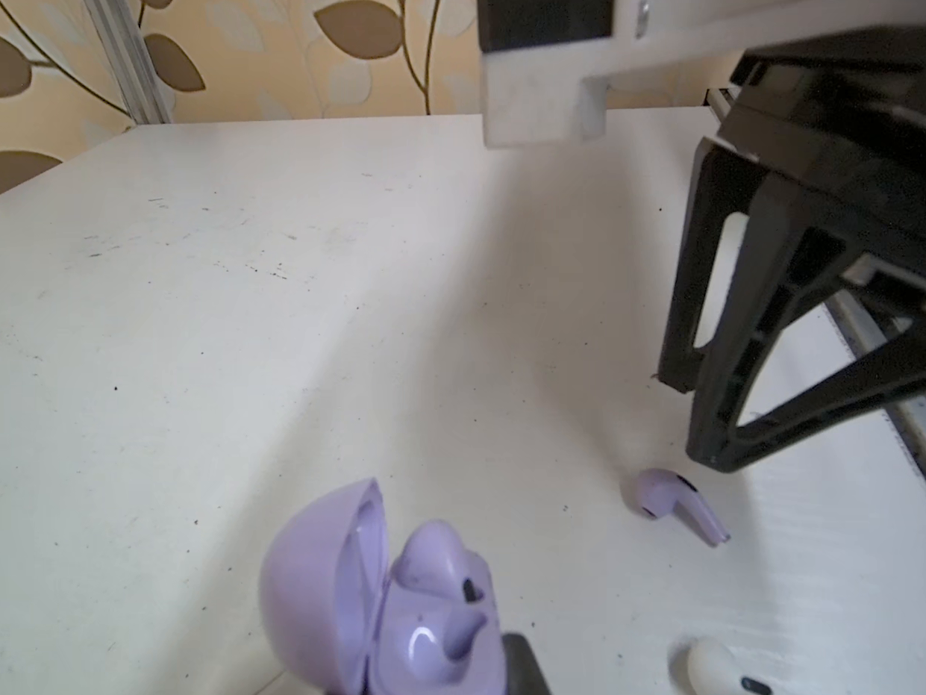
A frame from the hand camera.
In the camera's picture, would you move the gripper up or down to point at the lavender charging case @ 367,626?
Go up.
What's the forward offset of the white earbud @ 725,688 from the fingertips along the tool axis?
2.1 centimeters in the pointing direction.
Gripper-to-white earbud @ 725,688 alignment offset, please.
Roughly 7.6 centimeters right and 4.1 centimeters down.
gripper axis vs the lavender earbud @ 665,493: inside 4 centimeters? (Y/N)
N
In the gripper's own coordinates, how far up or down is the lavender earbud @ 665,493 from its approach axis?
You'd move 2.4 centimeters down.
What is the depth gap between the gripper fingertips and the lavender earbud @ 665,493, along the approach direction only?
It's 7.5 centimeters.
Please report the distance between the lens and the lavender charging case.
I'd estimate 8.6 centimeters.
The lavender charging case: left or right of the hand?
The lavender charging case? left.
